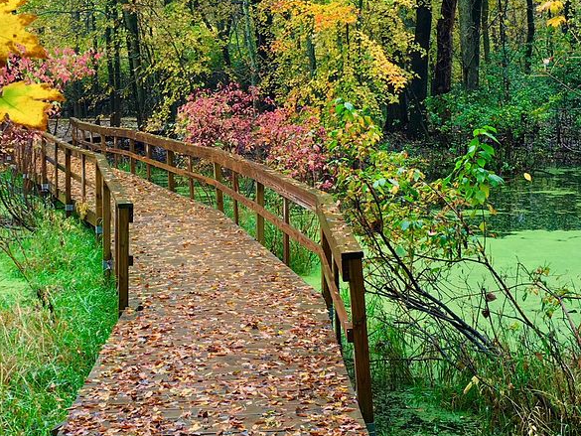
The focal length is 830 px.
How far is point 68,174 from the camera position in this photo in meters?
13.0

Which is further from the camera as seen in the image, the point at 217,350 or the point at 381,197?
the point at 381,197

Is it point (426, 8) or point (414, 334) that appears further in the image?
point (426, 8)

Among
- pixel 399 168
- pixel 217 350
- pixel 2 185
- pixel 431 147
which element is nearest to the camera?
pixel 217 350

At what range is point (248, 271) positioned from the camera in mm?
8306

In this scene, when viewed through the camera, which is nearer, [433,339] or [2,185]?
[433,339]

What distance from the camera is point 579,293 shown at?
8.71 m

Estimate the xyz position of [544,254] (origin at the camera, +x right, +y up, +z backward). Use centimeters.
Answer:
(324, -47, -1081)

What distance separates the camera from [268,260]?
8.75m

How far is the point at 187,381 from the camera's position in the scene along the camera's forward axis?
550 cm

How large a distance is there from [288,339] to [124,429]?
6.05 ft

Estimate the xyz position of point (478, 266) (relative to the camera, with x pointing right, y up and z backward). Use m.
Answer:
(2.25, -0.58, -10.14)

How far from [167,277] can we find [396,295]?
2.28 m

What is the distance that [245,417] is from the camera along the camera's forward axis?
4.95 m

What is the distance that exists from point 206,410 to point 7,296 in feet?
15.9

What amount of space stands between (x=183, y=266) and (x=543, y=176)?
482 inches

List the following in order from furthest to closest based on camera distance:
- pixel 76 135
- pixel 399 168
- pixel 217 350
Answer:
1. pixel 76 135
2. pixel 399 168
3. pixel 217 350

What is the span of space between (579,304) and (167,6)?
15.4 metres

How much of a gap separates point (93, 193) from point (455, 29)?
2445 centimetres

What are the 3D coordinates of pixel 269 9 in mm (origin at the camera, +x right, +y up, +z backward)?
(-457, 4555, -18183)

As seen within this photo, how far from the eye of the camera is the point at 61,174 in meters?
16.8

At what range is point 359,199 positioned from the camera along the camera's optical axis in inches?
305

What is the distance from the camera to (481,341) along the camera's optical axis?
23.4ft
